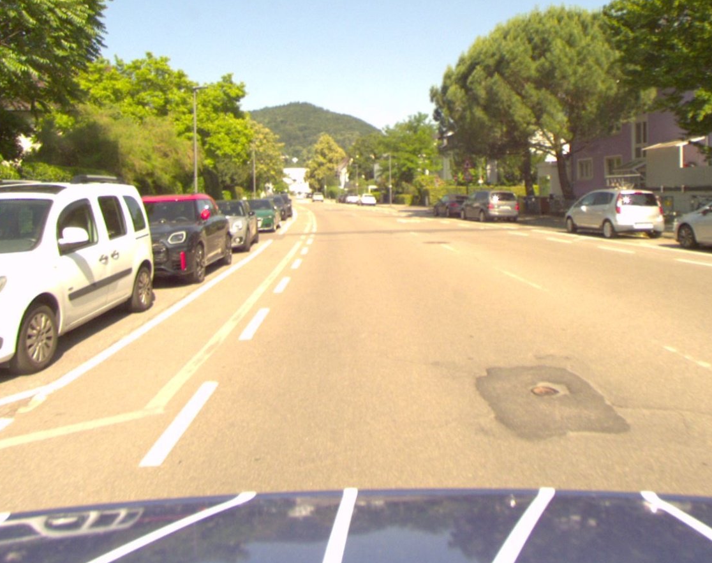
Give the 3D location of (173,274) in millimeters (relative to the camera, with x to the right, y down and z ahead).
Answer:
(-3125, -145, 9911)

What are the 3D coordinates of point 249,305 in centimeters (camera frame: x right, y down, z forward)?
(-164, 33, 900)

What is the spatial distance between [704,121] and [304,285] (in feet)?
50.5

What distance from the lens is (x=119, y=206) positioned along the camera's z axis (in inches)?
298

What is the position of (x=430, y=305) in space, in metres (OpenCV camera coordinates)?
(1.07, 0.31, 8.54)

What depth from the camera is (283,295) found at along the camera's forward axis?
9.72m

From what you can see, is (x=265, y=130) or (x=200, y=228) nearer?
(x=200, y=228)

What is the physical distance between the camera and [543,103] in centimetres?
2628

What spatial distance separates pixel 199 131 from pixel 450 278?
2333cm

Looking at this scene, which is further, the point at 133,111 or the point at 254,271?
the point at 133,111

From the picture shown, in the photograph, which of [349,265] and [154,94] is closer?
[349,265]

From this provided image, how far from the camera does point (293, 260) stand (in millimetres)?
14553

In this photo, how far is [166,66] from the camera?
30076 mm

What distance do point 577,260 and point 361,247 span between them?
6384 millimetres

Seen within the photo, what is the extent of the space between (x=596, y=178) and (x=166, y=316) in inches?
1403

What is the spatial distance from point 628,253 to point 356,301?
353 inches

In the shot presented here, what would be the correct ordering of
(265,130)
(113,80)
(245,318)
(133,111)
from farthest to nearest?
(265,130)
(113,80)
(133,111)
(245,318)

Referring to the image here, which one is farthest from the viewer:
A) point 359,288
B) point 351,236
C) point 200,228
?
point 351,236

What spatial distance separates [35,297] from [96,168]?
15482mm

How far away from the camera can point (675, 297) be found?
29.1 feet

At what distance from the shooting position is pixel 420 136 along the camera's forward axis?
66.8 meters

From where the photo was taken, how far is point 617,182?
35.6 m

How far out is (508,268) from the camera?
12.2 metres
